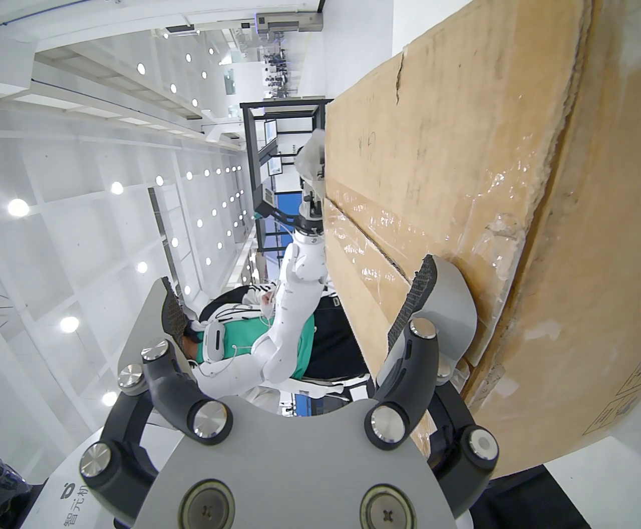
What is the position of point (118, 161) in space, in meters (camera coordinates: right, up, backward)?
(-2.920, 1.480, -3.618)

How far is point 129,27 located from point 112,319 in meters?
3.677

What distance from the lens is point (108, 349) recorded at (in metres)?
3.201

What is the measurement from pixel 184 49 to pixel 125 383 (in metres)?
6.115

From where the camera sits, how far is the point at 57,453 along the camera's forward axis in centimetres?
245.4

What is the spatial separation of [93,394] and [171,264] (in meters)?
2.235

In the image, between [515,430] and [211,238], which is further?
[211,238]

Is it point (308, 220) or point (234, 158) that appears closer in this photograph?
point (308, 220)

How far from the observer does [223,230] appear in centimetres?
589.1

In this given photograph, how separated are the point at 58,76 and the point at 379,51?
12.691ft

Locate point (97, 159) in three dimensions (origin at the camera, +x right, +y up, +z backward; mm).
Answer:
(-2999, 1399, -3313)

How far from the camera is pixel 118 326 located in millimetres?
3398

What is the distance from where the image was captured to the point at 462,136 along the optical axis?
0.079 meters

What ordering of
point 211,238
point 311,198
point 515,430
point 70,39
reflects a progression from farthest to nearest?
1. point 211,238
2. point 70,39
3. point 311,198
4. point 515,430

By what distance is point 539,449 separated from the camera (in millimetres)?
110

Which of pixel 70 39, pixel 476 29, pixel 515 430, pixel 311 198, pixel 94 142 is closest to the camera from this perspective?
pixel 476 29

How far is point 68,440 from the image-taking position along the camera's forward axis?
2586 millimetres

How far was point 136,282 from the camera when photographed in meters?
3.739

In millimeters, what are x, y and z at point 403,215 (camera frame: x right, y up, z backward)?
(53, 23, -132)

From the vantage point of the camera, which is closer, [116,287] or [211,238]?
[116,287]

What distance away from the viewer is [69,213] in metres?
2.906

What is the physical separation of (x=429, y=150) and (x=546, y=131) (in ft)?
0.175

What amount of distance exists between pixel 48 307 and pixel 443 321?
3.952 m
